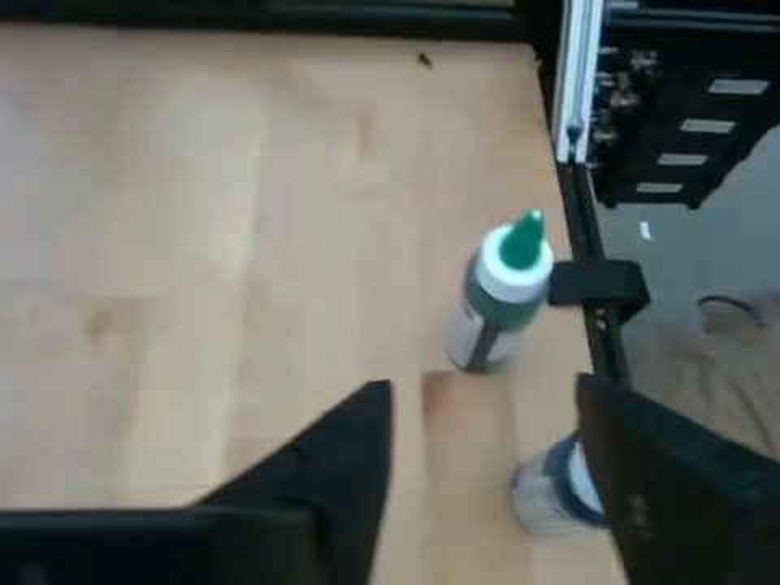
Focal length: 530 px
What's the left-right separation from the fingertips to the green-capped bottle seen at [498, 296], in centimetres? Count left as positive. -1.3
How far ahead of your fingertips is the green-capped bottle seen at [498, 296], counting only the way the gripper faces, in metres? 0.084
